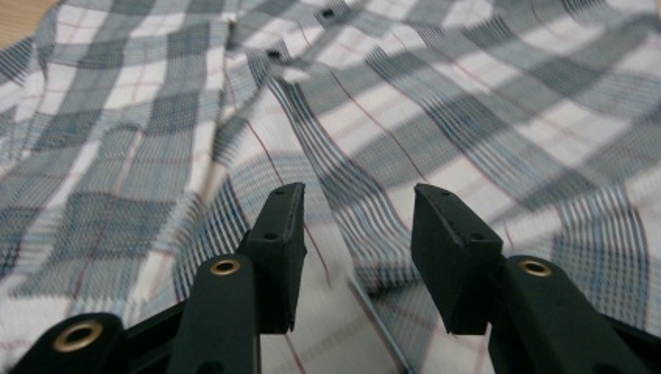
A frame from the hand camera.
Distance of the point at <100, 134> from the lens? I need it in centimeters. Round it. 22 centimeters
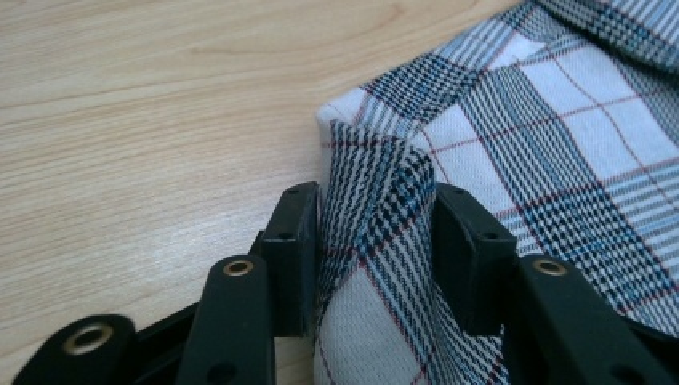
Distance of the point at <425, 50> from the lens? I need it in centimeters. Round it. 15 centimeters
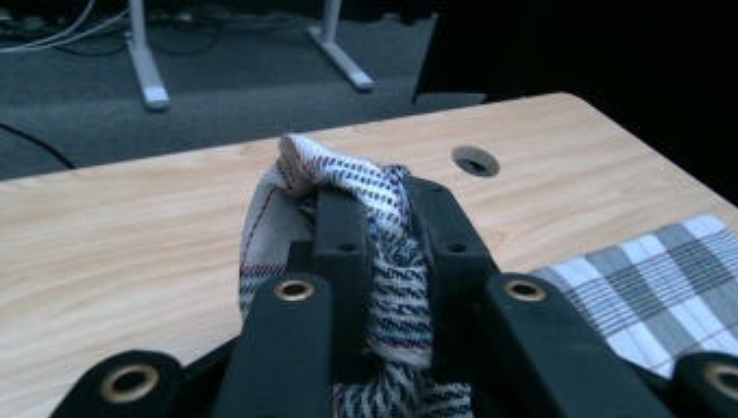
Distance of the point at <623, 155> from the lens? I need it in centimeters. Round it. 56 centimeters
